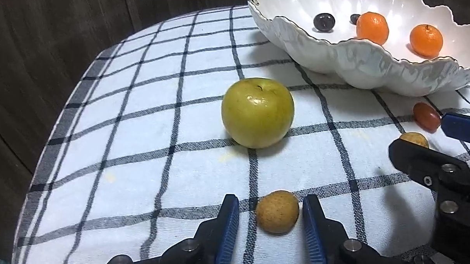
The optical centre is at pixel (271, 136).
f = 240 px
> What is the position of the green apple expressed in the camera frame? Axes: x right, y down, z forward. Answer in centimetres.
(-0.7, -1.6, 13.8)
